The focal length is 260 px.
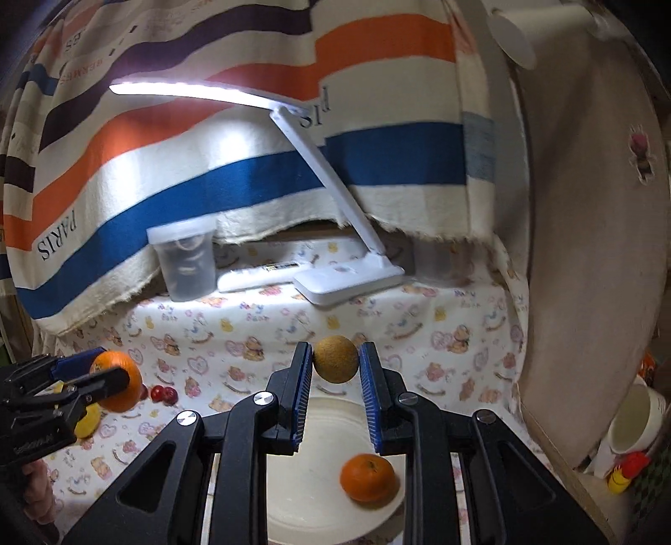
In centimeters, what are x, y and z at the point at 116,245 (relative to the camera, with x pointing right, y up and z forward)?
(-29.8, 5.1, 25.3)

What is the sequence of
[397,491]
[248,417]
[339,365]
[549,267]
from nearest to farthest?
[248,417], [339,365], [397,491], [549,267]

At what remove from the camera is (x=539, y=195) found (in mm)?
236

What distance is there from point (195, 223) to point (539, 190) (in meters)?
0.439

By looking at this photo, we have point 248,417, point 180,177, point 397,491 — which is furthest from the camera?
point 180,177

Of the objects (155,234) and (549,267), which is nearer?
(549,267)

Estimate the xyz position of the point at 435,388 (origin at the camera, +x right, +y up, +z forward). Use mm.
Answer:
(129, -136, 293)

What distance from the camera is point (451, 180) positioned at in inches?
8.49

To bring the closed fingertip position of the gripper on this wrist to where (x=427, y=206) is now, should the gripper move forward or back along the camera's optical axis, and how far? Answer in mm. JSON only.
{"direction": "forward", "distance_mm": 106}

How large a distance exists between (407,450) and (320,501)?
19.0 centimetres

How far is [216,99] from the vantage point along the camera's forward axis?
0.202 meters

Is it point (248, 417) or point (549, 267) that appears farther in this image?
point (549, 267)

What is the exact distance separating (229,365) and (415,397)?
0.303 meters

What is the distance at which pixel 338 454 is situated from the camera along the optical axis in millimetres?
233

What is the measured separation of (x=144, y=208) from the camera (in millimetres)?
284

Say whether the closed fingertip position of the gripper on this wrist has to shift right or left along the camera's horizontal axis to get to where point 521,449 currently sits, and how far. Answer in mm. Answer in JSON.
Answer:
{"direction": "right", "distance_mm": 52}

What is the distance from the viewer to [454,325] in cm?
29.7

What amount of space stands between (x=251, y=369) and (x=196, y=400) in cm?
11.1

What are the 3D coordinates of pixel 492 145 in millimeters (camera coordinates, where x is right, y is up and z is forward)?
(143, 125, 179)

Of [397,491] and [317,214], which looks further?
[317,214]

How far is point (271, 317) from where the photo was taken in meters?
0.298

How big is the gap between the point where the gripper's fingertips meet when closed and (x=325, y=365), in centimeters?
1.0

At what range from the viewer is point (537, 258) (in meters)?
0.256

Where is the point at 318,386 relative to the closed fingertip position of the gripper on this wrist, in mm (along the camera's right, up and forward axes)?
(-23, -102, 195)

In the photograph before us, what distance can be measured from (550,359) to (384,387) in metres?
0.288

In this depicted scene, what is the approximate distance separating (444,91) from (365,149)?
0.107 m

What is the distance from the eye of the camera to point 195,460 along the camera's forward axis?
5.2 cm
